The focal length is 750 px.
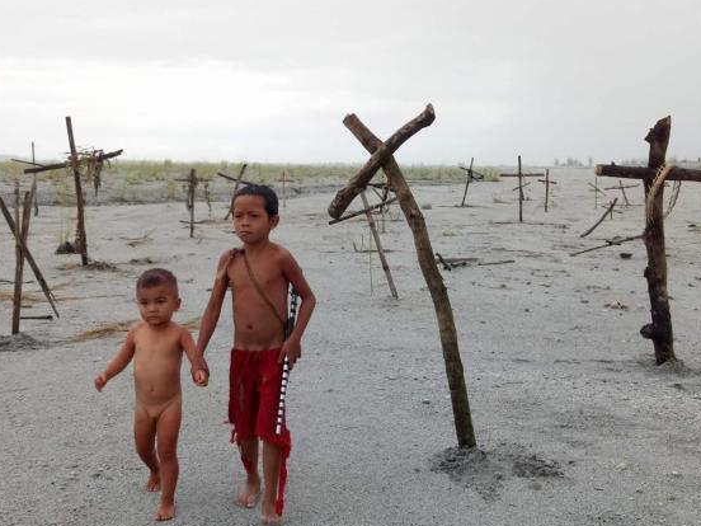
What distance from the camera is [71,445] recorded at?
4.81 metres

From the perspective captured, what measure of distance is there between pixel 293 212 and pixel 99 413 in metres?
17.9

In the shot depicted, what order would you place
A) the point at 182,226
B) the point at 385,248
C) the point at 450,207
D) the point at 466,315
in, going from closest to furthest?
the point at 466,315
the point at 385,248
the point at 182,226
the point at 450,207

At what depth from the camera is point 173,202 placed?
28221mm

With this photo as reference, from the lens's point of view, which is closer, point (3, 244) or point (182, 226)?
point (3, 244)

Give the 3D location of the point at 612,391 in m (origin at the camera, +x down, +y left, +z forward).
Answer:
(0.99, -2.01, 5.63)

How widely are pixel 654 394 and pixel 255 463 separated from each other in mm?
3189

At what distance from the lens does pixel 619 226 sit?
66.0 feet

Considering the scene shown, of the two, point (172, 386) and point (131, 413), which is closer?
point (172, 386)

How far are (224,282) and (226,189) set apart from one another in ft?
100

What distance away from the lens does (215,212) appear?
24.0 m

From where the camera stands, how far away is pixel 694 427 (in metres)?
4.81

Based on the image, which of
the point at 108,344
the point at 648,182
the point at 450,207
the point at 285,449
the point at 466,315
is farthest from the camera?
the point at 450,207

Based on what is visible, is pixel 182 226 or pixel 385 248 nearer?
pixel 385 248

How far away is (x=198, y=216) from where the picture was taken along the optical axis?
22.4 metres

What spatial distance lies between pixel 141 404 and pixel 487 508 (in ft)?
5.92

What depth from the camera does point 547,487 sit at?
3999 mm

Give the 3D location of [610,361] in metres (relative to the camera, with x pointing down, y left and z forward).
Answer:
(0.89, -2.34, 6.62)

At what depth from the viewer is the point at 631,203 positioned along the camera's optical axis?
980 inches

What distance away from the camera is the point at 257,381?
3.79m

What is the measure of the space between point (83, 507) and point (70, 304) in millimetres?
5662

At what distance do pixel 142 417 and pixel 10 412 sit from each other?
2.11 metres

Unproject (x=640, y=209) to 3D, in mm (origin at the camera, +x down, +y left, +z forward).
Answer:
(-1698, -9134, 23024)
